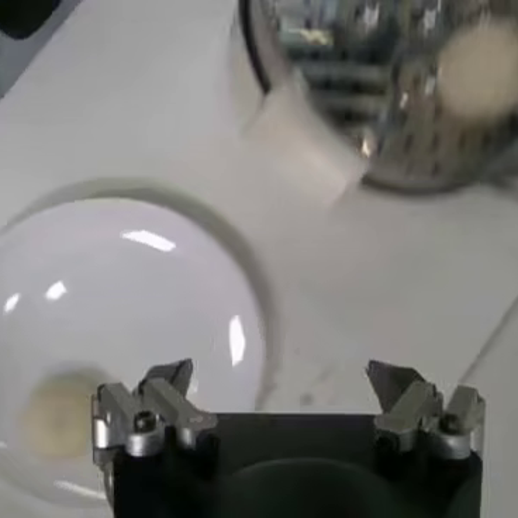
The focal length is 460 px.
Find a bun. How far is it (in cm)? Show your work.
Location: (59, 415)
Endpoints: (57, 377), (57, 459)
Size in the image = 459 − 377 = 82 px
Physical size ≈ 8.2 cm
Distance from the camera = focal length × physical size / size in the image = 460 × 8.2 / 82 = 46.0 cm
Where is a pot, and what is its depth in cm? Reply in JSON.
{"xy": [369, 100], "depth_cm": 36.4}
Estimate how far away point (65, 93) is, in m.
0.467
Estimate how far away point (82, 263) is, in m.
0.471
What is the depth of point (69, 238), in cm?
46.1
